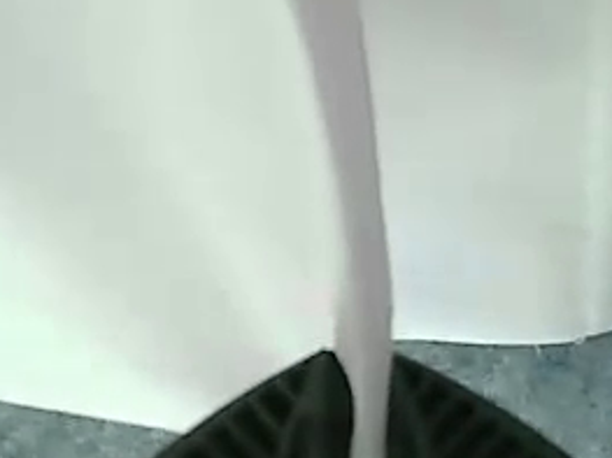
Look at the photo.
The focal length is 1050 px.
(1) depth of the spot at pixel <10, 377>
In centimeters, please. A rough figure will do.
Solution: 22 cm
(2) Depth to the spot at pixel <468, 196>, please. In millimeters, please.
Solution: 196 mm
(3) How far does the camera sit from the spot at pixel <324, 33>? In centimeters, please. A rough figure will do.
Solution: 18 cm
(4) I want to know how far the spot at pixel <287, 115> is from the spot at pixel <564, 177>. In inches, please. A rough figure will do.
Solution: 2 in
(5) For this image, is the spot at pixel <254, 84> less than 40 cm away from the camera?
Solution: yes
